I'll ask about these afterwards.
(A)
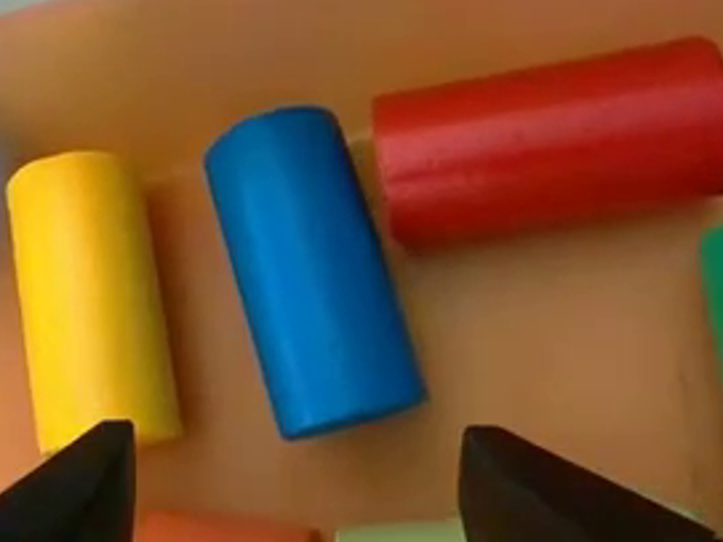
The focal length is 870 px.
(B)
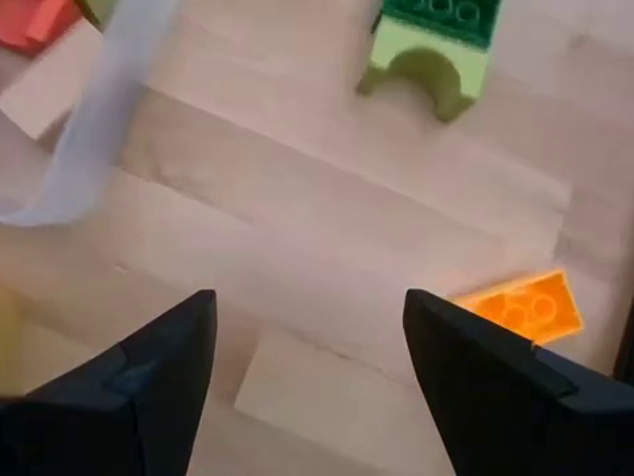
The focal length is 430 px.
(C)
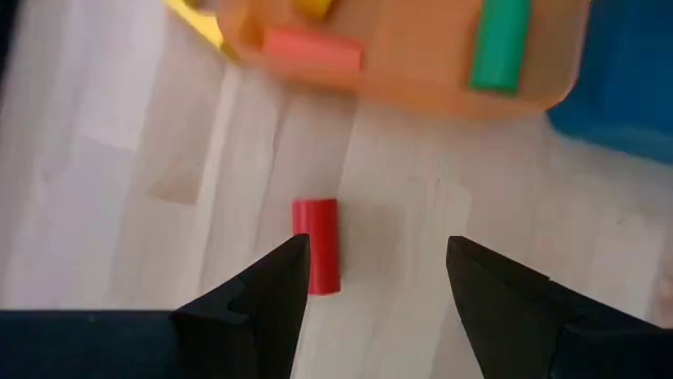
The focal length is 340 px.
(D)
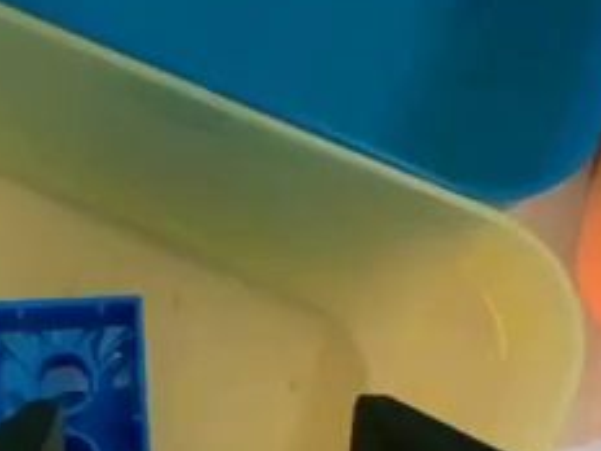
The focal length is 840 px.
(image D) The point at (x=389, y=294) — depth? 172 millimetres
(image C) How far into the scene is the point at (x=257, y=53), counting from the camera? 205 millimetres
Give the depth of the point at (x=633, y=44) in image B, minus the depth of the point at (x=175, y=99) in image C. 45 millimetres
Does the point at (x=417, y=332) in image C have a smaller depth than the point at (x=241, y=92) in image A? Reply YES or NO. NO
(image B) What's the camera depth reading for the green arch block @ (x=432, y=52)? 234 millimetres
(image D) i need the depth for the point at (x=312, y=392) 188 millimetres
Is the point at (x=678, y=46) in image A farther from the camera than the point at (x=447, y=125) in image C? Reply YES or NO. NO
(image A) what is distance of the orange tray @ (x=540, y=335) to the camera 181 millimetres
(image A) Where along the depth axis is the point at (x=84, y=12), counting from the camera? 145 millimetres
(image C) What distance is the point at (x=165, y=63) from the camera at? 236 millimetres
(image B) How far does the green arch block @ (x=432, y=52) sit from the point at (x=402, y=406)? 189 millimetres
